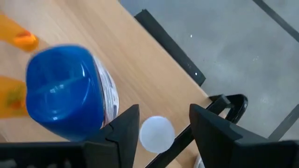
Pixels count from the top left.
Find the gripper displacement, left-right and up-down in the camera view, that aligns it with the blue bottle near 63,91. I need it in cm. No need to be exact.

Left by 6 centimetres, then up by 2 centimetres

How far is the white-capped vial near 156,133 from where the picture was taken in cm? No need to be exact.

11 centimetres

